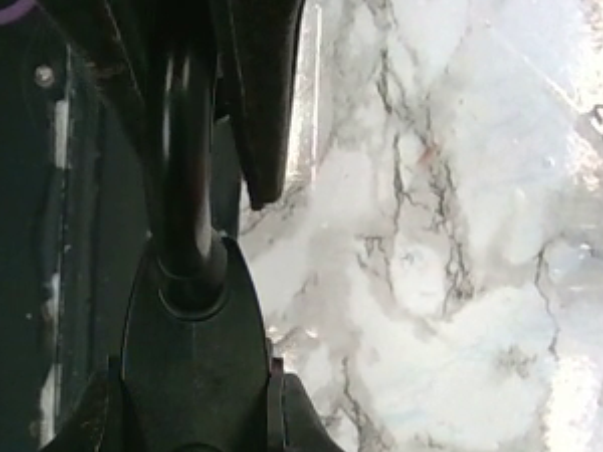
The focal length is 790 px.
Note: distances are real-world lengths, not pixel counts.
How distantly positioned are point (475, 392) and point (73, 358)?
0.701 ft

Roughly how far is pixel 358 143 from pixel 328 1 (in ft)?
0.23

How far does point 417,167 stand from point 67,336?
0.681 feet

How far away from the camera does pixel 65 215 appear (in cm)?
42.4

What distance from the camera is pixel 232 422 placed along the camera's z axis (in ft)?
0.42

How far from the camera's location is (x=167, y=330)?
0.432ft

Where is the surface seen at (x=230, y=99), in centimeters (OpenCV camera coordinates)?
(-0.9, -1.6, 10.0)

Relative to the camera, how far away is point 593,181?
37.2 cm

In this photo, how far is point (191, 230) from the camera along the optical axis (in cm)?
11.2

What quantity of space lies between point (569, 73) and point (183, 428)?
301 millimetres

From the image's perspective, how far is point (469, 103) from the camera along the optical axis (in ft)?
1.26

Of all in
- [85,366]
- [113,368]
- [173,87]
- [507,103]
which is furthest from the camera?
[85,366]

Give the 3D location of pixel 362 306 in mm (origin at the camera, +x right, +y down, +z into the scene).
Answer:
(30, 40, 393)

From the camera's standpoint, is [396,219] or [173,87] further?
[396,219]

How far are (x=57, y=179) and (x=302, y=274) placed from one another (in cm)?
14.5

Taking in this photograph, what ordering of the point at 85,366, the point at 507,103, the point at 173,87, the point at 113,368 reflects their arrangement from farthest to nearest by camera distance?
the point at 85,366, the point at 507,103, the point at 113,368, the point at 173,87

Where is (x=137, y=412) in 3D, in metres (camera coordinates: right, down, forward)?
(-0.027, 0.030, 0.125)

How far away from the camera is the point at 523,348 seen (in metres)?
0.38

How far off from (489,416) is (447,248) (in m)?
0.08

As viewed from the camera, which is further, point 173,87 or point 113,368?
point 113,368

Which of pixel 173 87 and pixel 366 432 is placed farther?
pixel 366 432

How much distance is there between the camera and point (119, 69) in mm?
95

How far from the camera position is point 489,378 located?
38.1 centimetres
